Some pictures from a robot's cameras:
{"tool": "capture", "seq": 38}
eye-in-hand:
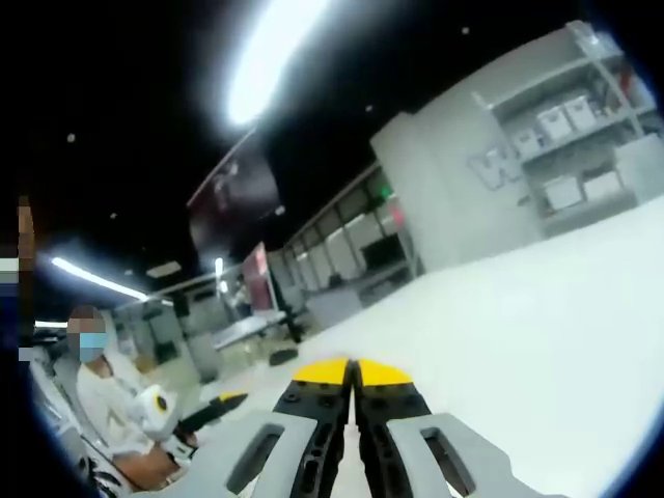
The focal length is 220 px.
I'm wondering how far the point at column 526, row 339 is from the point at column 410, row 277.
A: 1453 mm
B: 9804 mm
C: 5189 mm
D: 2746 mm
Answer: D
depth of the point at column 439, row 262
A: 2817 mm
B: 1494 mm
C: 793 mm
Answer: A
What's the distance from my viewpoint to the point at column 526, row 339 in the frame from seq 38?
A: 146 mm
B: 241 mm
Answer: B
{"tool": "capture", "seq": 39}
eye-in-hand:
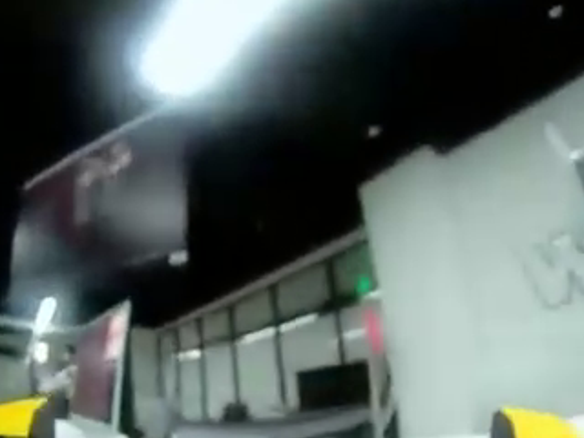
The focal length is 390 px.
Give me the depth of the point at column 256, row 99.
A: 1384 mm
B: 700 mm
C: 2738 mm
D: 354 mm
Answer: C
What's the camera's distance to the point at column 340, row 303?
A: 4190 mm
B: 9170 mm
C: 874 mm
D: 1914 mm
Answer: A
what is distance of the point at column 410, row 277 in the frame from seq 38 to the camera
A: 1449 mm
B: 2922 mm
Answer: B
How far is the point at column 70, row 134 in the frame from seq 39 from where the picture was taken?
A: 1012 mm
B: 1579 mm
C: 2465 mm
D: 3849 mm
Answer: C
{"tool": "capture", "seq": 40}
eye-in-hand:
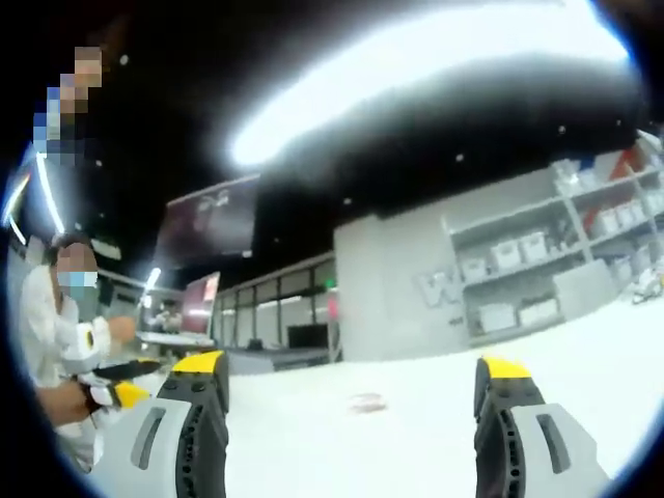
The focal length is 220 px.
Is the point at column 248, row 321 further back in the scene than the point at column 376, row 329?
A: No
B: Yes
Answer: B
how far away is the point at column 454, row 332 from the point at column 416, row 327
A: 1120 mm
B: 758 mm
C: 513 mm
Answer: C
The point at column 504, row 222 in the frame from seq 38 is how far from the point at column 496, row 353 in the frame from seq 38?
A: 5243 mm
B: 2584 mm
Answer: B
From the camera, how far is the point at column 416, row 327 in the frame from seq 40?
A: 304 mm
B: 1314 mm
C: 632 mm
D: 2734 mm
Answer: D
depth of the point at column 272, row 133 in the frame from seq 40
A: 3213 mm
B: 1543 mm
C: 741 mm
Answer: B
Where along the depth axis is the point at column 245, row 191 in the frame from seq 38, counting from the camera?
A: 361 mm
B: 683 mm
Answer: B
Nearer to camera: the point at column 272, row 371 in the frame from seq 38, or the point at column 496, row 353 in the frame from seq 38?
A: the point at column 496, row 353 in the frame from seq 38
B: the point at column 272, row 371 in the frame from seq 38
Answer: A
